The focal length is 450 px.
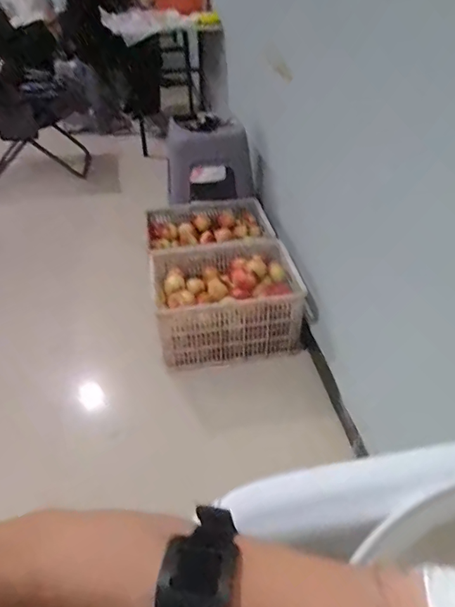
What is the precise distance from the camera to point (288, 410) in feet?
5.15

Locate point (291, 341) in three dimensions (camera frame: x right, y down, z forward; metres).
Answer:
(0.214, 0.128, 1.486)

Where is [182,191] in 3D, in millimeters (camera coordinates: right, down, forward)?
(-204, -511, 2039)

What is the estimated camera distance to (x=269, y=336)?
1464 mm

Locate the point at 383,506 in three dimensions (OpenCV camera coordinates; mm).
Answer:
(104, 136, 299)

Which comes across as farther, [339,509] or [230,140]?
[230,140]

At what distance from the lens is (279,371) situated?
1.53 meters

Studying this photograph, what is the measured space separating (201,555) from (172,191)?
1.92m

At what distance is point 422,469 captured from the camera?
1.045ft

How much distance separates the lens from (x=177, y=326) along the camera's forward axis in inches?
54.36

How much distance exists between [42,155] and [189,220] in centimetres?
107.4

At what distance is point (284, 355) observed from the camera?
1.51 m

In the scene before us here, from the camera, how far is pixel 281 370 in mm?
1529

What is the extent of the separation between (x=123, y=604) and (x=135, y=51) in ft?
9.27

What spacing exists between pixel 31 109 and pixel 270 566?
2.71 metres

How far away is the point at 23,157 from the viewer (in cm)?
233.6

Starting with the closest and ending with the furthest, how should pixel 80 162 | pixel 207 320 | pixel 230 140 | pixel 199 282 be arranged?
1. pixel 207 320
2. pixel 199 282
3. pixel 230 140
4. pixel 80 162

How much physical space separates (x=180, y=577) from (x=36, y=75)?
93.84 inches

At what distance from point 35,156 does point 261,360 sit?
68.58 inches

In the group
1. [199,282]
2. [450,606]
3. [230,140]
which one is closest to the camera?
[450,606]

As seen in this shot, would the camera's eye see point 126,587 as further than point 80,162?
No

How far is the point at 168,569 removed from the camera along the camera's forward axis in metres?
0.22

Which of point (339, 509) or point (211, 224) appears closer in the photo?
point (339, 509)
